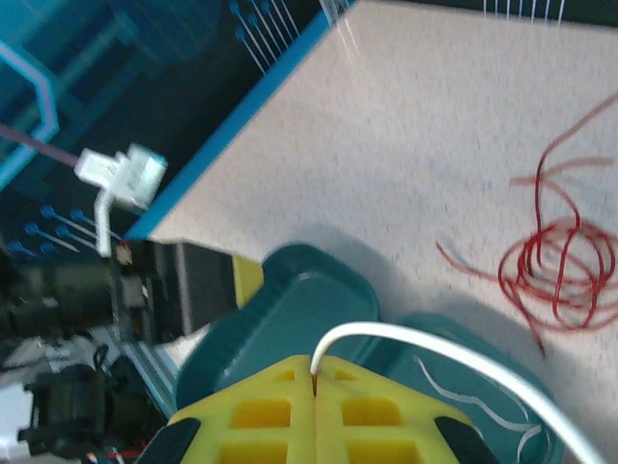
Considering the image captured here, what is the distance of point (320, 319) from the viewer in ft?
1.51

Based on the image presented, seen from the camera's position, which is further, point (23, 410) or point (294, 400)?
point (23, 410)

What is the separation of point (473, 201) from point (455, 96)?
0.18 meters

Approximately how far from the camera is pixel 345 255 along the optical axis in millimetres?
493

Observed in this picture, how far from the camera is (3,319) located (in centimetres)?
21.8

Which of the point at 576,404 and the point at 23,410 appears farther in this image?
the point at 23,410

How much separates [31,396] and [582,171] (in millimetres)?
639

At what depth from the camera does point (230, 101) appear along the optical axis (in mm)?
738

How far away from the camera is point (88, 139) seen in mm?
594

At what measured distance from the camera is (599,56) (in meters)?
0.47

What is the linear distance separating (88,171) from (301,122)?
16.95 inches

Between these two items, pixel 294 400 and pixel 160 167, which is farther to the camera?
pixel 160 167

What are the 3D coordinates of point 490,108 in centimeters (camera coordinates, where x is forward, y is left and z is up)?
(50.3, -24.1, 17.0)

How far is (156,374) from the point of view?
1.728 feet

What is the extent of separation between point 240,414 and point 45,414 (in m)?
0.43

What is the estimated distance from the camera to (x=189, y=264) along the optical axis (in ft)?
0.74

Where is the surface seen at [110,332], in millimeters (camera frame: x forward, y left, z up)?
(592, 315, -152)

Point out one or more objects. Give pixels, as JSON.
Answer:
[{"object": "white cable", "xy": [359, 327]}]
